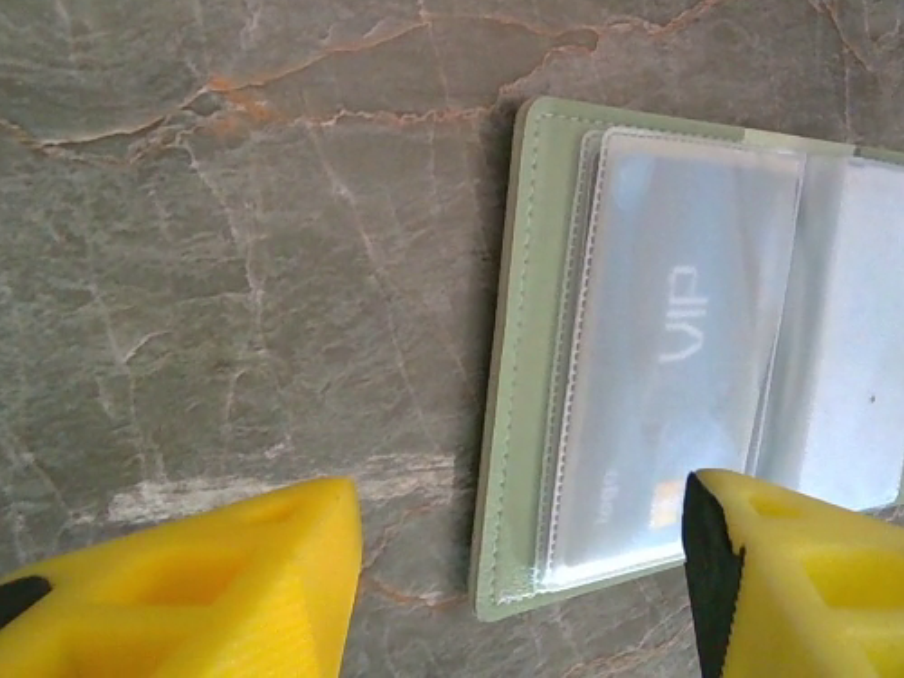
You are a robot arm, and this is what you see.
Whats the length of the blue credit card
Options: 94 millimeters | 174 millimeters

94 millimeters

Looking at this photo, what's the depth of the blue credit card?
Options: 146 millimeters | 475 millimeters | 264 millimeters

146 millimeters

